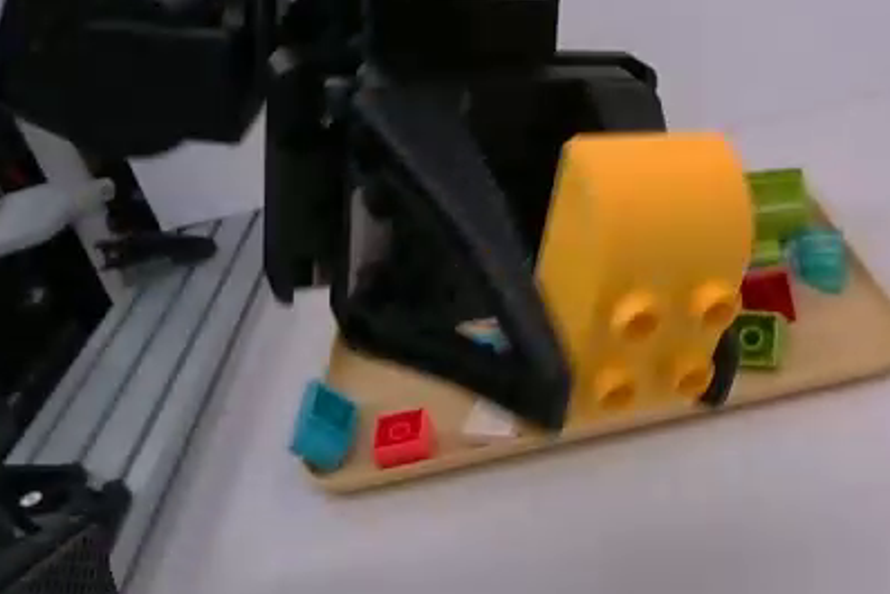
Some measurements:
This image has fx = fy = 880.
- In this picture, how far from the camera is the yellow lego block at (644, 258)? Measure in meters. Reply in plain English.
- The depth of the yellow lego block at (644, 258) is 0.143m.
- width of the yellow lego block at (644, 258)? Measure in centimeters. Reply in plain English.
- For the yellow lego block at (644, 258), the width is 3.6cm.
